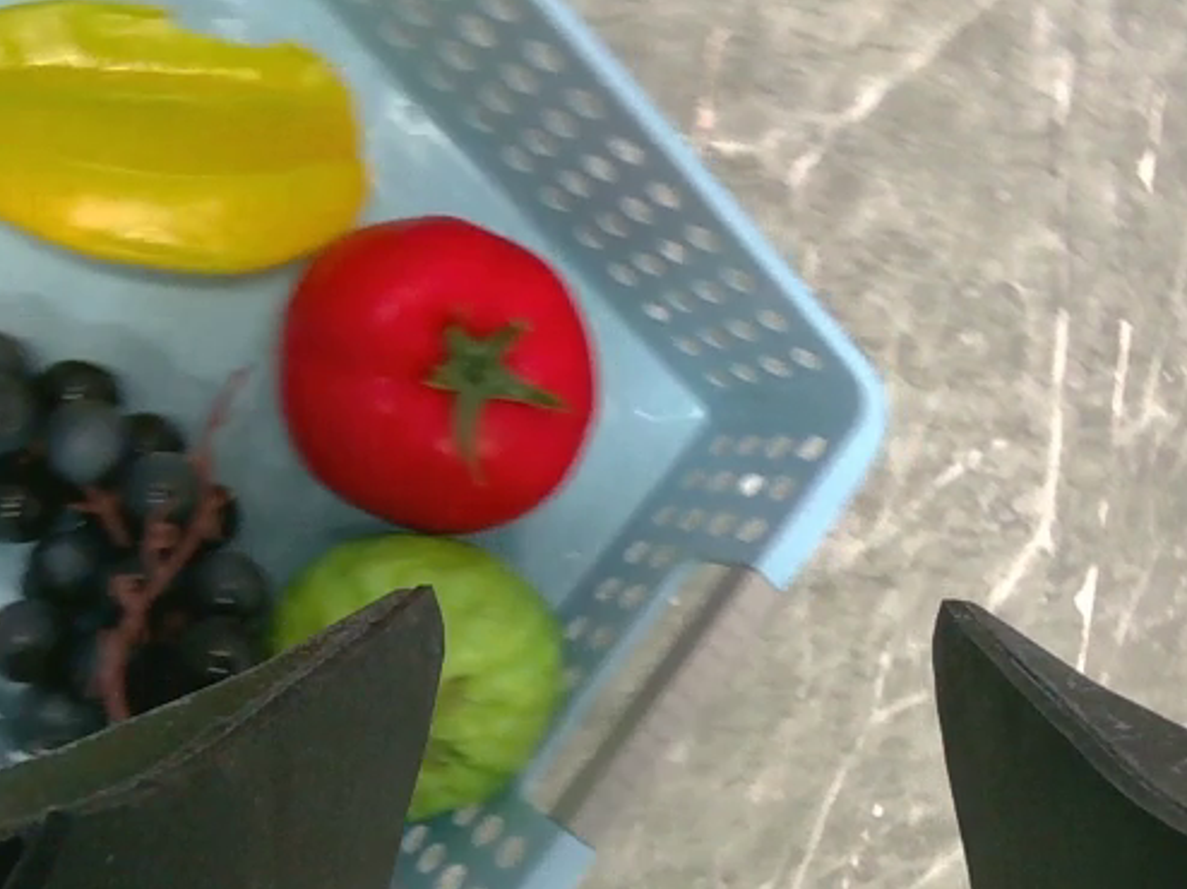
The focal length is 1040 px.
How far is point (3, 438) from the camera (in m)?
0.218
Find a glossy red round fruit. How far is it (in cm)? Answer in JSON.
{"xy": [433, 371], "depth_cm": 24.4}
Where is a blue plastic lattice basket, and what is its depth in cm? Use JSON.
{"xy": [770, 431], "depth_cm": 31.5}
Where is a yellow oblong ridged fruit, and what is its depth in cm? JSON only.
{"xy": [130, 133], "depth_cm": 22.6}
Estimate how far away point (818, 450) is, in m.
0.288
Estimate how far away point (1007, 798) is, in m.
0.111
